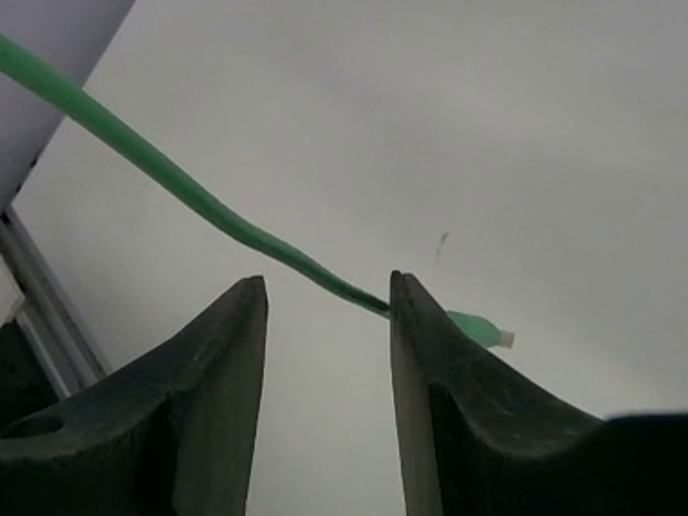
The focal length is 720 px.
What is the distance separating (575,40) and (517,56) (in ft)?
0.10

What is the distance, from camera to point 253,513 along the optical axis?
14.24 inches

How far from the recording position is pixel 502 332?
0.998 ft

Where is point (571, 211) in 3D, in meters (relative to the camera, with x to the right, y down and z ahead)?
(0.096, -0.020, 0.301)

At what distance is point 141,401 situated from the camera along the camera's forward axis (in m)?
0.08

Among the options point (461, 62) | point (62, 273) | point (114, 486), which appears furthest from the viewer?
point (62, 273)

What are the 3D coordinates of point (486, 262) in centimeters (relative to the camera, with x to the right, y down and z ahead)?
(6.4, 0.2, 31.9)

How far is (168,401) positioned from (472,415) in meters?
0.03

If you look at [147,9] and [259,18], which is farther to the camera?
[147,9]

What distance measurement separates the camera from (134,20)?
2.002ft

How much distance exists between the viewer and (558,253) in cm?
29.9

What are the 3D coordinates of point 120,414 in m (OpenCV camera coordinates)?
(-0.025, 0.017, 0.080)

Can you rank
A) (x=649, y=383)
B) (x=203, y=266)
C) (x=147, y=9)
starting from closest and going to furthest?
1. (x=649, y=383)
2. (x=203, y=266)
3. (x=147, y=9)

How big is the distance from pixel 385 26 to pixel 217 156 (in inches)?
5.60

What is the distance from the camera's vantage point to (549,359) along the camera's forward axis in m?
0.29

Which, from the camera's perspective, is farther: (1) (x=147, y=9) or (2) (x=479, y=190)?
(1) (x=147, y=9)

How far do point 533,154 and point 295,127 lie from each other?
0.16 meters

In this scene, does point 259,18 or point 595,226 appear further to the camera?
point 259,18

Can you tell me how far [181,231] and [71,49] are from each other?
0.32 m

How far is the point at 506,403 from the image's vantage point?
8.3 centimetres

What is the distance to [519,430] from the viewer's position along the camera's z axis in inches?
2.81

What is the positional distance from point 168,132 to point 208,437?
0.46 meters

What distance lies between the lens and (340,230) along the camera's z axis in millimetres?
381
